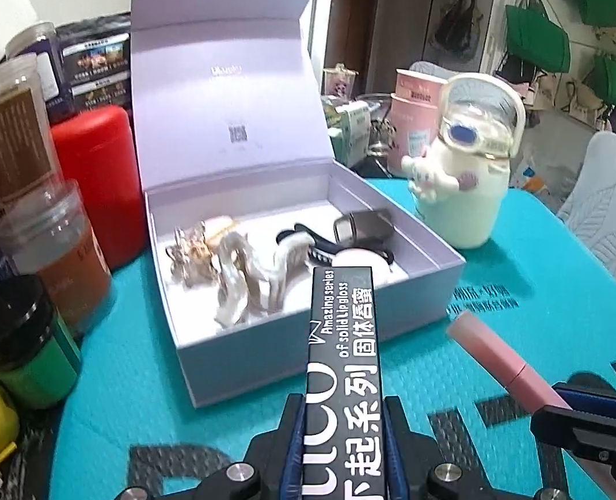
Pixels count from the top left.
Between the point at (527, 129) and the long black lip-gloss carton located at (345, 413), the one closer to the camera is the long black lip-gloss carton located at (345, 413).
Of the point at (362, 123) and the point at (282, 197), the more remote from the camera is the point at (362, 123).
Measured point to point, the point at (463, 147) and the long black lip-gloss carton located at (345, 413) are 29.3cm apart.
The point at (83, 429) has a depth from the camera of 18.1cm.
